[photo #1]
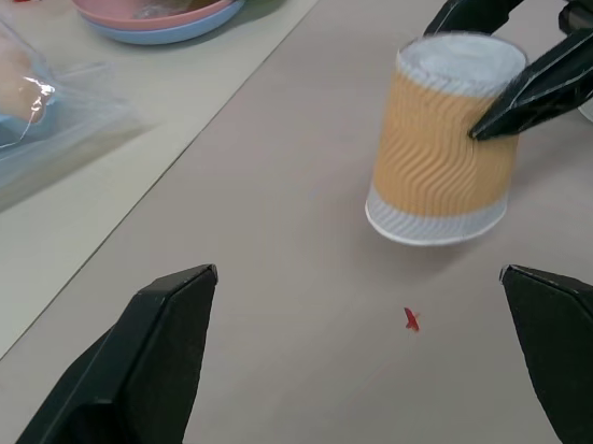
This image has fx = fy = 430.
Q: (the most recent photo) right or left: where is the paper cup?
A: right
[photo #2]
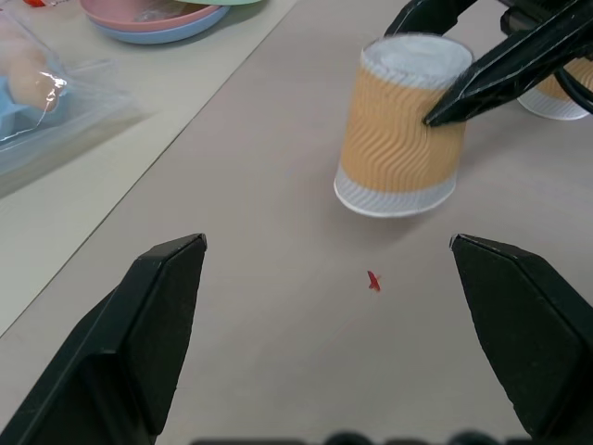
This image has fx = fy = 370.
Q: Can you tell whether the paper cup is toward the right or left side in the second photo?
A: right
